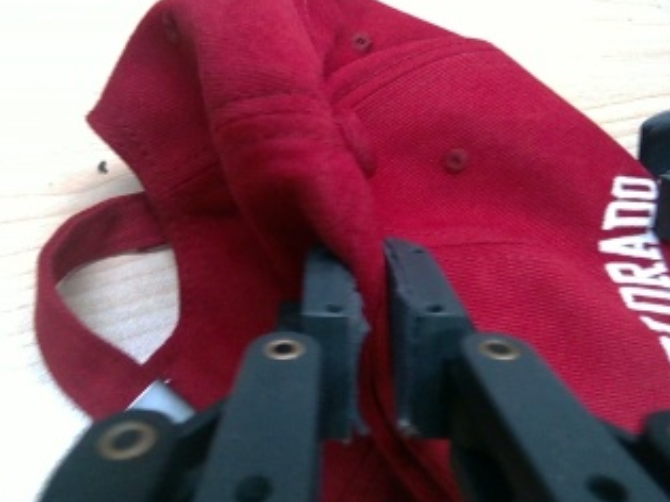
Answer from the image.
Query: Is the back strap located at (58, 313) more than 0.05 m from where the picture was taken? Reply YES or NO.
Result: YES
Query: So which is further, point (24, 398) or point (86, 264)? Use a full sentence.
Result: Of the pair point (24, 398) and point (86, 264), the one farther out is point (86, 264).
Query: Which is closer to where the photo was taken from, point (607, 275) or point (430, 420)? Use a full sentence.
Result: Between point (430, 420) and point (607, 275), the nearer to the camera turns out to be point (430, 420).
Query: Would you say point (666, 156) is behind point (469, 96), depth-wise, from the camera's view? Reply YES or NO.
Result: YES
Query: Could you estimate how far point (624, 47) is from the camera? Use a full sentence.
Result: Point (624, 47) appears at a camera distance of 0.30 m.
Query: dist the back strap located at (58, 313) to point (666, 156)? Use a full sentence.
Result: The distance from the back strap located at (58, 313) to point (666, 156) is 0.20 m.
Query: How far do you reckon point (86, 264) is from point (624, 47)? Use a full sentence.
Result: distance from point (86, 264) to point (624, 47) is roughly 0.33 m
